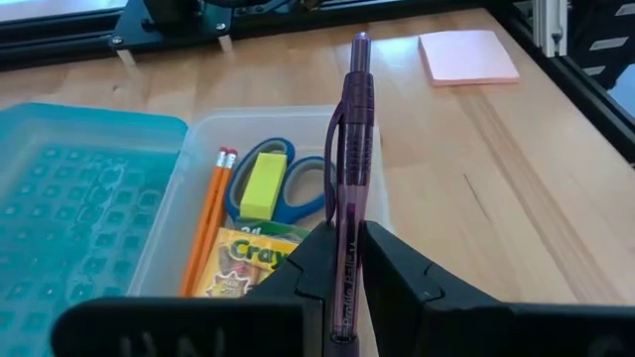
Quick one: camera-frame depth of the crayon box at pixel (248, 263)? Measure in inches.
6.3
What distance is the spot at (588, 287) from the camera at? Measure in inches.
7.2
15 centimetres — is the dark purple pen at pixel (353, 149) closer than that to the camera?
yes
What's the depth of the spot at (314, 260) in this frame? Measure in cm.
7.5
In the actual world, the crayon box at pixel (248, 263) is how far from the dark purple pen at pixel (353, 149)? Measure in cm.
9.1
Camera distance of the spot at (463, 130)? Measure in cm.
25.9
